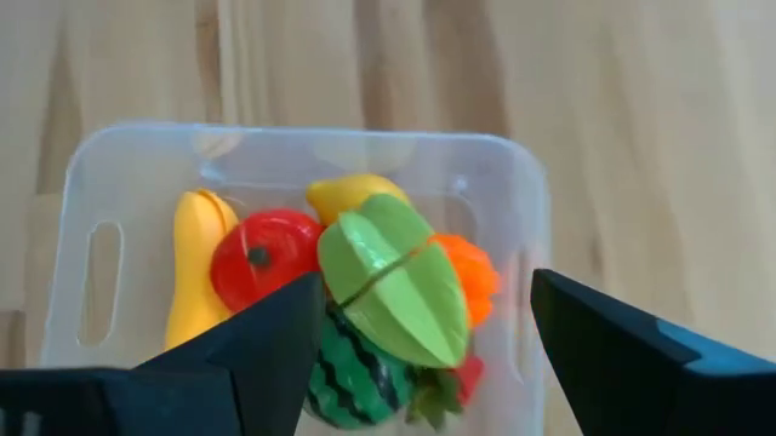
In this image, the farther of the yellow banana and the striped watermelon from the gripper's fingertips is the yellow banana.
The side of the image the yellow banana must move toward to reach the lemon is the right.
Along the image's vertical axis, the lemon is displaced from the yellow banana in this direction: up.
